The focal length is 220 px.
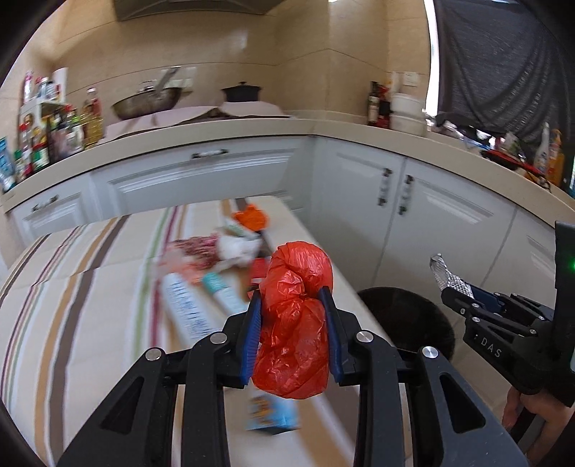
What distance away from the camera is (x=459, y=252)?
451mm

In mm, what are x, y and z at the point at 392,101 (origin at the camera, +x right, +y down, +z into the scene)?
(477, -656, 799)

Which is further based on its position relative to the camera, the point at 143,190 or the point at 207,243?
the point at 143,190

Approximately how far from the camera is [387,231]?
2.122ft

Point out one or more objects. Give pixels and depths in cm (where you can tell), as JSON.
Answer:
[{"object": "bin", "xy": [403, 316], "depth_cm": 48.3}, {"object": "crumpled red plastic bag", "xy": [293, 323], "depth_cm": 9.8}, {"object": "white wad", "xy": [237, 248], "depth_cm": 25.6}, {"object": "striped table", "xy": [90, 305]}, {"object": "foil wrapper", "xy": [446, 278], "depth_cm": 17.8}]

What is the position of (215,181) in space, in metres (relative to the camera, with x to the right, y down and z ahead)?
(-0.249, -0.197, 0.677)

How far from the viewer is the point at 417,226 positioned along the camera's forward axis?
21.74 inches

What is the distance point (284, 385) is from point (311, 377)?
0.042ft

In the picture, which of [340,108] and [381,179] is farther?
[340,108]

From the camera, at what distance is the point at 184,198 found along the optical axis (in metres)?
0.645

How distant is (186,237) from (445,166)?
0.569 meters

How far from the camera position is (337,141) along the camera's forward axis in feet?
2.335

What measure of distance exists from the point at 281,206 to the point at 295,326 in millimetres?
377

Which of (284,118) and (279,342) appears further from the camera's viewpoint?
(284,118)

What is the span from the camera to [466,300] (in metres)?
0.144

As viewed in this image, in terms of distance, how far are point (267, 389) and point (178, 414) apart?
0.104 m

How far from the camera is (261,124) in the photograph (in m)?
0.648

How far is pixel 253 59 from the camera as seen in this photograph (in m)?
0.940
